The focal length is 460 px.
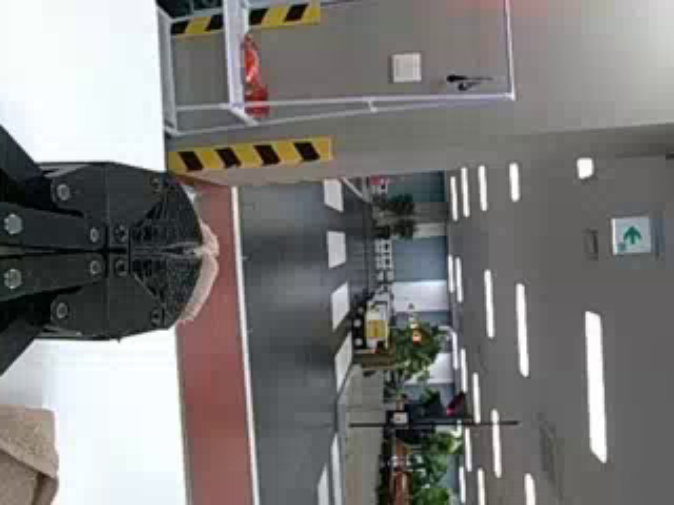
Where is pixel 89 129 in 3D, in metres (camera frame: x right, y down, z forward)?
(-0.247, -0.124, 0.462)

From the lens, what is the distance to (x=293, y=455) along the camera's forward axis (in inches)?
165.50

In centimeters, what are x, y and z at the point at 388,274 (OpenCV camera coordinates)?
(144.2, 60.9, 1260.0)

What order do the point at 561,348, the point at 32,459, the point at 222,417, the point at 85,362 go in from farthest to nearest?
1. the point at 561,348
2. the point at 222,417
3. the point at 85,362
4. the point at 32,459

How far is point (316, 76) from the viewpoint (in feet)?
6.760

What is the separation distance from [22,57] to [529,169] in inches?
228.88

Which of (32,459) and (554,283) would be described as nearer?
(32,459)

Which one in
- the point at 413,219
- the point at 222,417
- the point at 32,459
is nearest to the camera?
the point at 32,459

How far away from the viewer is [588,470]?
4.080m

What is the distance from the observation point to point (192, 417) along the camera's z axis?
2.362 metres

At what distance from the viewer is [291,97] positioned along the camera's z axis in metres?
2.076

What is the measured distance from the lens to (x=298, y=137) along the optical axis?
2083mm

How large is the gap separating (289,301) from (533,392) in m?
3.589

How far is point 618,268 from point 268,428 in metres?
2.921

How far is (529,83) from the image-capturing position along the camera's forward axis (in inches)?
75.34

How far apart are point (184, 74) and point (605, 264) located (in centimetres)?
328.9

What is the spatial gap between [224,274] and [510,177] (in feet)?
16.151

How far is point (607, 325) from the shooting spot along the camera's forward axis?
11.663 feet

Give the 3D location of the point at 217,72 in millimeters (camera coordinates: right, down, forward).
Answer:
(-549, -837, 2127)

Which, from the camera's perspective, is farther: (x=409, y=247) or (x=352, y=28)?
(x=409, y=247)

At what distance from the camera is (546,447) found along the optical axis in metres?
5.262

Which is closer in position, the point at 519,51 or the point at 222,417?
the point at 519,51

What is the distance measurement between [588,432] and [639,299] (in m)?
1.666
